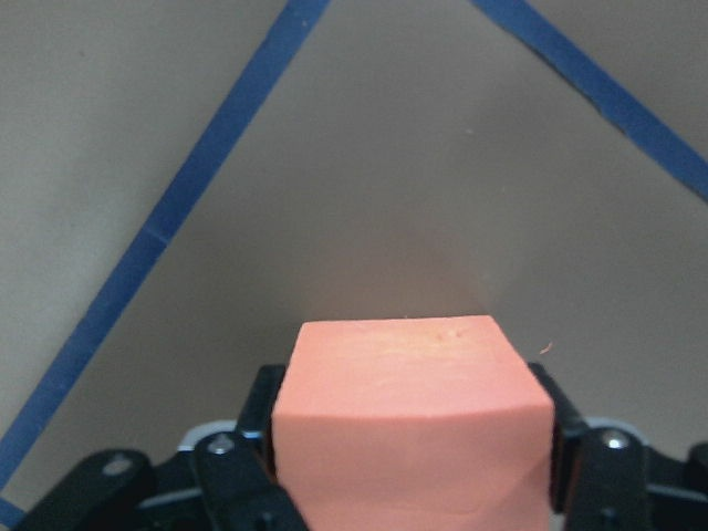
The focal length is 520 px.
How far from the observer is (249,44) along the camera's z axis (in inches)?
6.05

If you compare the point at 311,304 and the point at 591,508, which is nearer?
the point at 591,508

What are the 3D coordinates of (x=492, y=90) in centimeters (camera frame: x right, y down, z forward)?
(3.9, -5.3, 15.7)

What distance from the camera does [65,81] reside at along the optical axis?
0.510 feet

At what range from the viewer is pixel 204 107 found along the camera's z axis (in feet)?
0.516

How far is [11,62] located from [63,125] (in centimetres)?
2.3

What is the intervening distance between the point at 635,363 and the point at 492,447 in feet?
0.289

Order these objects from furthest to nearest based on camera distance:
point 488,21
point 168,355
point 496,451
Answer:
1. point 168,355
2. point 488,21
3. point 496,451

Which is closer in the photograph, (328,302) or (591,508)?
(591,508)

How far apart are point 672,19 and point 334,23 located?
100mm

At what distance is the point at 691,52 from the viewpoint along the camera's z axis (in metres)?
0.155

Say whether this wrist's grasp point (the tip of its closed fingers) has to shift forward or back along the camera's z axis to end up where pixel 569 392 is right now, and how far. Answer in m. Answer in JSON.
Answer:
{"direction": "forward", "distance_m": 0.020}

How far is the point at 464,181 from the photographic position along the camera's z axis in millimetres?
163

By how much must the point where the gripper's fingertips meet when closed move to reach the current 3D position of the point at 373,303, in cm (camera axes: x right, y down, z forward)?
(-0.8, -2.6, 1.2)

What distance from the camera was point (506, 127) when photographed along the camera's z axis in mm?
159

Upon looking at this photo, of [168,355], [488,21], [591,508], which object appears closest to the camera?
[591,508]

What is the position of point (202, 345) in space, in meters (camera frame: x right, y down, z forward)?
(-0.054, 0.027, 0.174)

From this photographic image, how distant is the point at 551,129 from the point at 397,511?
0.118m

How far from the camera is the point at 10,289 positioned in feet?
0.556

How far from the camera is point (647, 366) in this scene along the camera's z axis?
0.581 ft

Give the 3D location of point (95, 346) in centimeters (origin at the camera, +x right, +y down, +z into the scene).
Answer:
(-9.0, 2.8, 17.4)

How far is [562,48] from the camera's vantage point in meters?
0.154

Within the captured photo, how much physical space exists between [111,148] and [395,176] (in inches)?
3.48

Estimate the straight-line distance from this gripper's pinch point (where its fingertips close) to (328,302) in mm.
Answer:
37

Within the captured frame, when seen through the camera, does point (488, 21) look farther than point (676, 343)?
No

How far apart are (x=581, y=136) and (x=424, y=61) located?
2.12 inches

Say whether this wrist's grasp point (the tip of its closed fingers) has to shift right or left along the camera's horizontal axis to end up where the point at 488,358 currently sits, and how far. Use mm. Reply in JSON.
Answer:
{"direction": "right", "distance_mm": 23}
